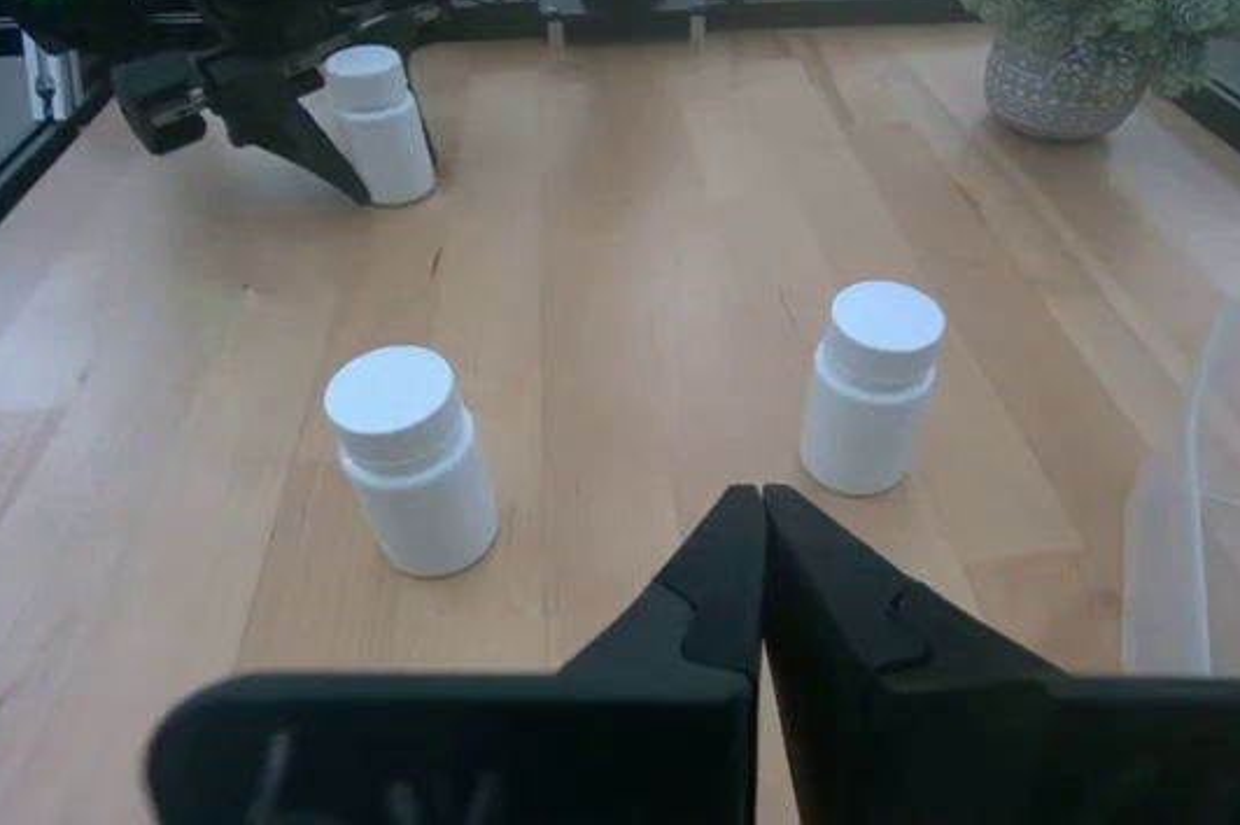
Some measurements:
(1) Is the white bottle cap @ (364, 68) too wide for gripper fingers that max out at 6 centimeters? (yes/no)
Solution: no
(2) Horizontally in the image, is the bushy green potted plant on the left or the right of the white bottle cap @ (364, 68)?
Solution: right
